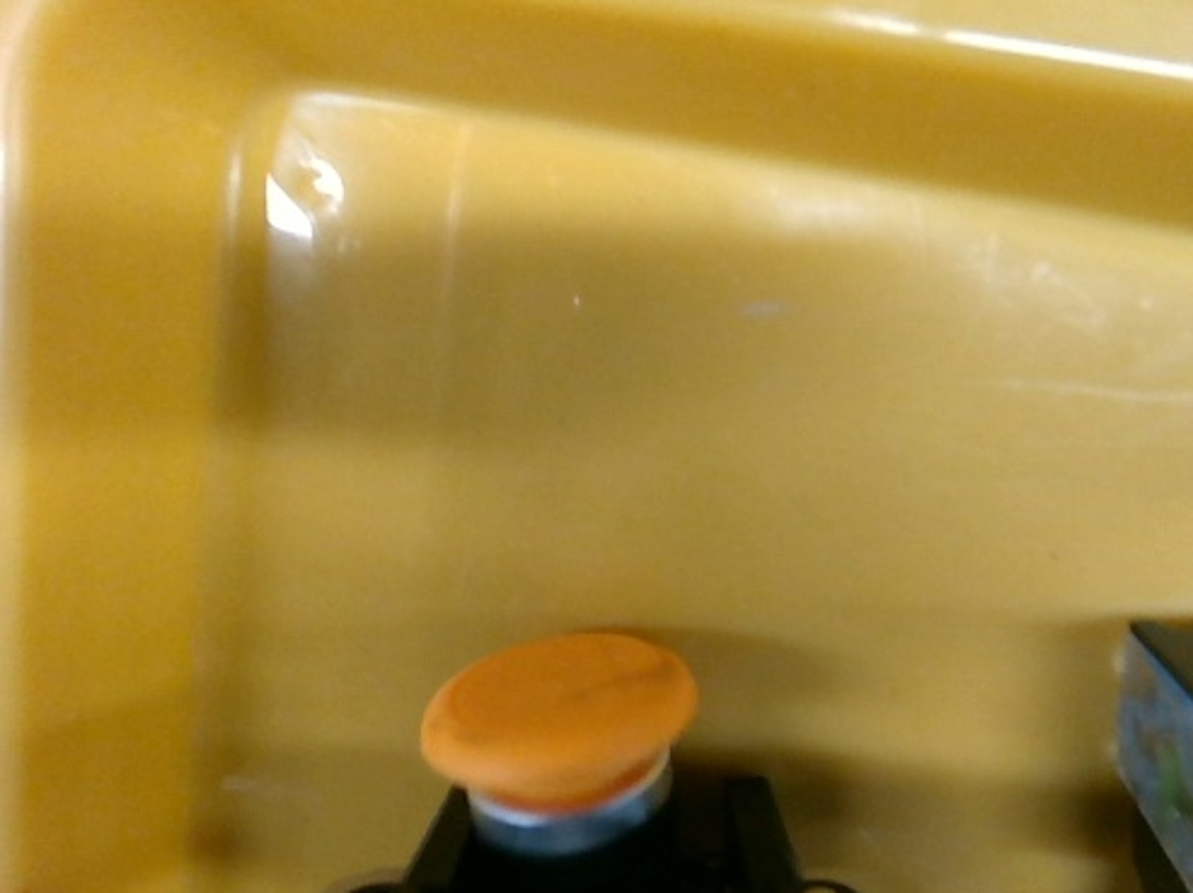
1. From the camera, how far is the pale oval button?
I can't see the pale oval button here.
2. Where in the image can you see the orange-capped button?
(x=557, y=722)
